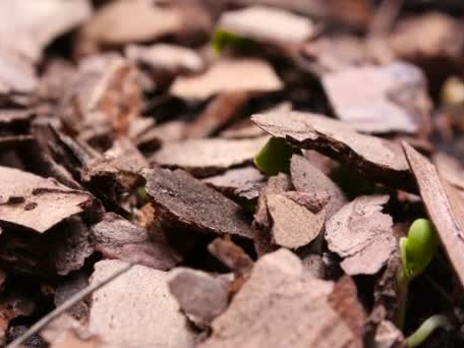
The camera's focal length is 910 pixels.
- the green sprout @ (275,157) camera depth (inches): 6.6
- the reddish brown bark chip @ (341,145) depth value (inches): 6.4
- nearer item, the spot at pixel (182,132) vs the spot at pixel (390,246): spot at pixel (390,246)
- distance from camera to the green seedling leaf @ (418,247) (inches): 5.9
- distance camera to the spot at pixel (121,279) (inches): 6.0
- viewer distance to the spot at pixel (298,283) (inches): 5.5
